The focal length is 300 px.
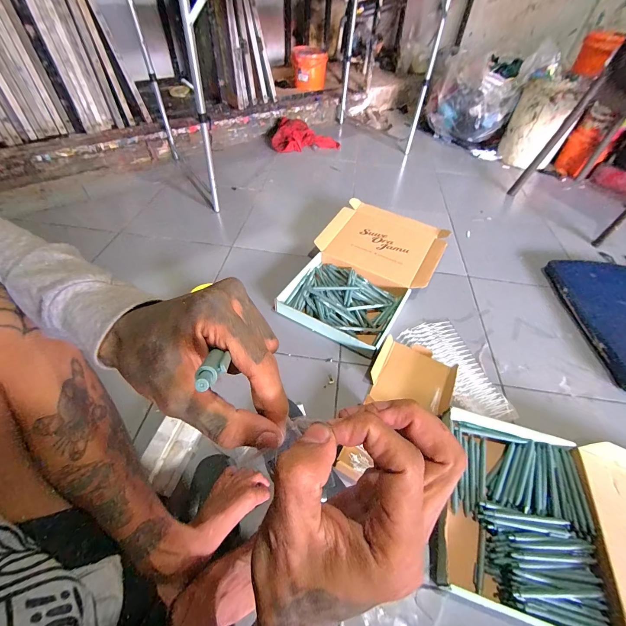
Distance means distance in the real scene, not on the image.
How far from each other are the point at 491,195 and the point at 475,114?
462mm

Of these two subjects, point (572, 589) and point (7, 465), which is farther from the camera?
point (572, 589)

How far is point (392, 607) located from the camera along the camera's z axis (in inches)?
18.74

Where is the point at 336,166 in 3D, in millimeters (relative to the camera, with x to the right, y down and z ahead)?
(114, -709, 1456)

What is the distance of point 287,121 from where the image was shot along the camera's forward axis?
1502 mm

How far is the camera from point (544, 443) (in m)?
0.61

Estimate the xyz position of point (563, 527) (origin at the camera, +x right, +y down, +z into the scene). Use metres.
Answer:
(0.432, 0.370, 0.518)

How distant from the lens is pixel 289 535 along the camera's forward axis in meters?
0.14

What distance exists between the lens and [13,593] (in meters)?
0.27

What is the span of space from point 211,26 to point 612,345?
1840 millimetres

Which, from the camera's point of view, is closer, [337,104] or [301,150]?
[301,150]

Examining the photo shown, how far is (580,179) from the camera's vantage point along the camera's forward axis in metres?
1.41

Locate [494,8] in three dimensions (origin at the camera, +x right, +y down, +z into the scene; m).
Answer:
(0.987, -1.653, 1.635)

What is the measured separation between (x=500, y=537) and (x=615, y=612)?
0.15 m

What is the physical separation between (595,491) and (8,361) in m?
0.88

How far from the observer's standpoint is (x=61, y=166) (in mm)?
1160

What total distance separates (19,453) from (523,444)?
0.79 meters

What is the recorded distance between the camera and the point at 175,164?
53.52 inches

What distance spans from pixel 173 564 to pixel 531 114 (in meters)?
1.92

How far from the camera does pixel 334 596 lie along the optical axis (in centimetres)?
13.5

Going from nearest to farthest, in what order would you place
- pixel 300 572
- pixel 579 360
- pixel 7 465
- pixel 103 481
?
pixel 300 572 < pixel 7 465 < pixel 103 481 < pixel 579 360

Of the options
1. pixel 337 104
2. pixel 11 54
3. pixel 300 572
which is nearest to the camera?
pixel 300 572

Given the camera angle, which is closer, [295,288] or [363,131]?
[295,288]
